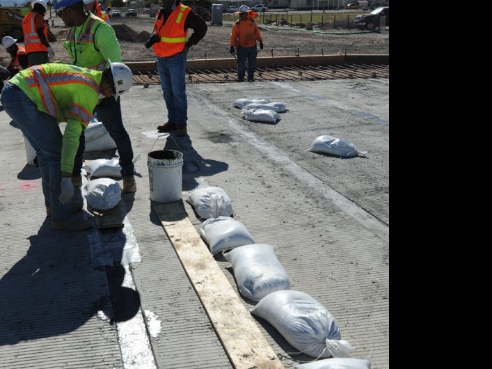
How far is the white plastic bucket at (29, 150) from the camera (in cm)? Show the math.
Endpoints: (24, 135), (28, 164)
True span ≈ 30.4 cm
Span in the image = sqrt((28 - 24)^2 + (164 - 135)^2) = 29 px
Focal length ≈ 590 px
Depth = focal length * true span / span in the image = 590 * 30.4 / 29 = 618.5 cm
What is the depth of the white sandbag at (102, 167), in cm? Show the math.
Endpoints: (84, 170), (121, 167)
True span ≈ 36.6 cm
Span in the image = sqrt((121 - 84)^2 + (170 - 167)^2) = 37 px
Depth = focal length * true span / span in the image = 590 * 36.6 / 37 = 583.6 cm
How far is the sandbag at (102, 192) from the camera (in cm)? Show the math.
Endpoints: (83, 194), (121, 194)
True span ≈ 31.4 cm
Span in the image = 121 - 83 = 38 px
Depth = focal length * true span / span in the image = 590 * 31.4 / 38 = 487.5 cm
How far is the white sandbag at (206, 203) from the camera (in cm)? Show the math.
Endpoints: (186, 201), (231, 201)
True span ≈ 37.6 cm
Span in the image = 231 - 186 = 45 px
Depth = focal length * true span / span in the image = 590 * 37.6 / 45 = 493.0 cm
